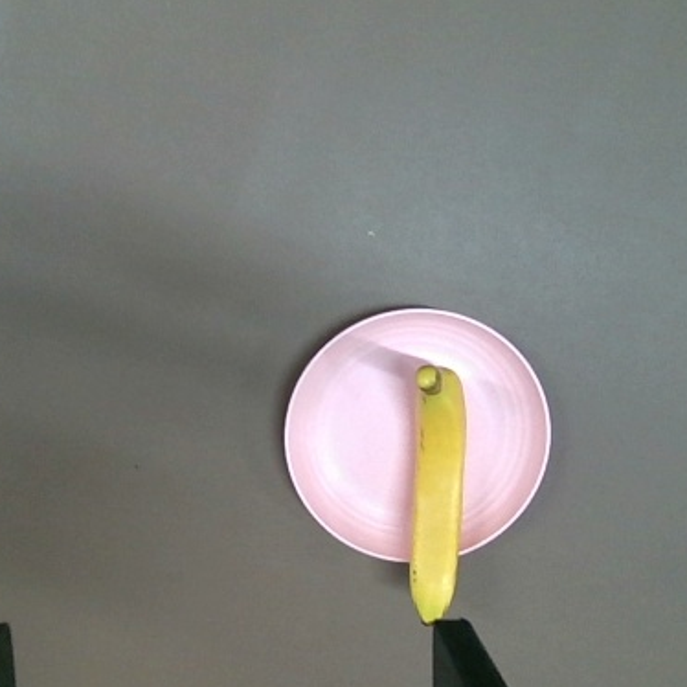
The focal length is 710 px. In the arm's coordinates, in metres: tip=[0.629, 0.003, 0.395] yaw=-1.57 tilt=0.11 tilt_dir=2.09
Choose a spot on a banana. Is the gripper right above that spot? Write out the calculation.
Banana: pixel (439, 388)
Spot straight below the gripper: (302, 364)
Gap right in the image ≈ 0.095 m
Gap up in the image ≈ -0.005 m
Image right, in the arm's axes = (cos(yaw), sin(yaw)) = (cos(-1.57), sin(-1.57)) = (0.001, -1.000)
Image up, in the arm's axes = (-sin(yaw), cos(yaw)) = (1.000, 0.001)
Move = gap right × image right + gap up × image up = 0.095 × (0.001, -1.000) + (-0.005) × (1.000, 0.001) = (-0.005, -0.095) m
Target = tip + move = (0.629, 0.003) + (-0.005, -0.095) = (0.624, -0.092) m
Length of the move = √((-0.005)² + (-0.095)²) = 0.095 m
Lined up (within 0.02 m)? 0.095 ≥ 0.02, so no
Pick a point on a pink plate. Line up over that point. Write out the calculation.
Pink plate: pixel (349, 416)
Spot straight below the gripper: (302, 364)
Gap right in the image ≈ 0.037 m
Gap up in the image ≈ -0.038 m
Image right, in the arm's axes = (cos(yaw), sin(yaw)) = (cos(-1.57), sin(-1.57)) = (0.001, -1.000)
Image up, in the arm's axes = (-sin(yaw), cos(yaw)) = (1.000, 0.001)
Move = gap right × image right + gap up × image up = 0.037 × (0.001, -1.000) + (-0.038) × (1.000, 0.001) = (-0.038, -0.037) m
Target = tip + move = (0.629, 0.003) + (-0.038, -0.037) = (0.591, -0.034) m
Length of the move = √((-0.038)² + (-0.037)²) = 0.053 m
Lined up to begin with (within 0.02 m)? 0.053 ≥ 0.02, so no
